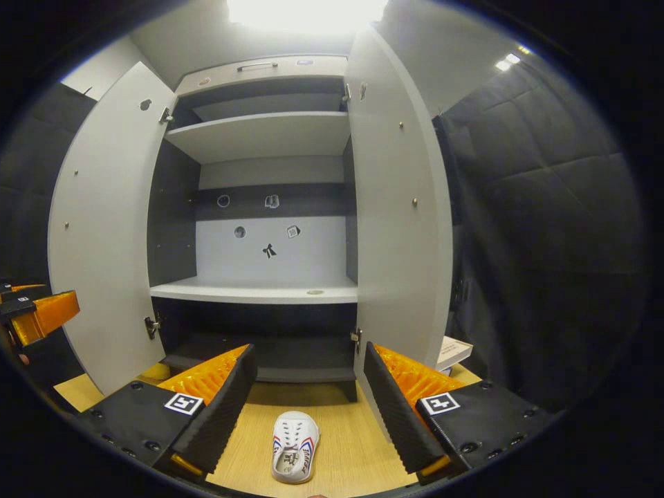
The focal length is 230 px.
**Question:** In terms of distance from the camera, does the spot at (326, 191) exceed the spot at (379, 137)?
**Answer:** Yes

**Question:** delta depth the spot at (194, 287) vs the spot at (148, 351)? No need to be exact. Tell me briefly.
**Answer:** Depth difference is 15 cm.

**Question:** Is the separation between the spot at (233, 364) and the camera under 5 cm?
**Answer:** No

**Question:** what depth is the spot at (299, 228) at
No need to be exact. Tell me briefly.
**Answer:** Close to 66 cm.

**Question:** Say the depth of the spot at (452, 371). No need to be exact. Tell me briefly.
**Answer:** The camera is 50 cm from the spot at (452, 371).

